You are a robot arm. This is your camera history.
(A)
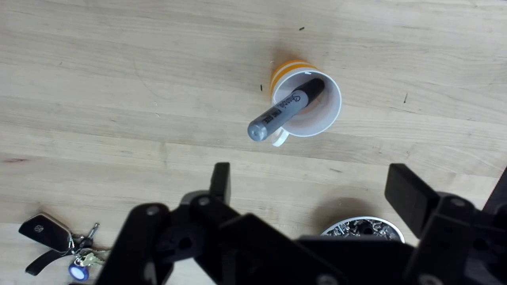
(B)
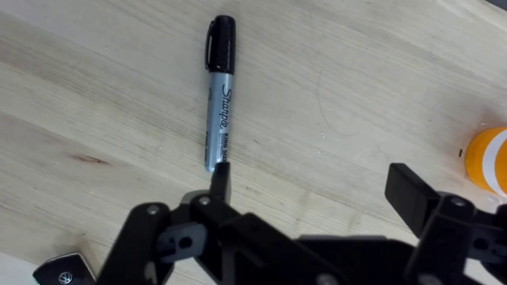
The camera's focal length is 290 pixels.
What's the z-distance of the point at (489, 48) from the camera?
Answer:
I'd say 0.283 metres.
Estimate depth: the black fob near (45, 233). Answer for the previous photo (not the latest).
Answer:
0.439 metres or so.
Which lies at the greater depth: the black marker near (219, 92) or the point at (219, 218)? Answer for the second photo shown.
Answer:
Probably the black marker near (219, 92).
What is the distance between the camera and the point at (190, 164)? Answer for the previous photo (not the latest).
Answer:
That's 0.423 metres.
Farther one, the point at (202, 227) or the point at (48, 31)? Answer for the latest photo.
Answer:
The farther one is the point at (48, 31).
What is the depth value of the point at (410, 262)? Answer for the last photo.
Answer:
It's about 0.077 metres away.
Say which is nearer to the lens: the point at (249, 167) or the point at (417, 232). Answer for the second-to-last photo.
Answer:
The point at (417, 232) is closer to the camera.
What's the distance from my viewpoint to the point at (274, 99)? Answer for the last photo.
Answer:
I'd say 0.280 metres.
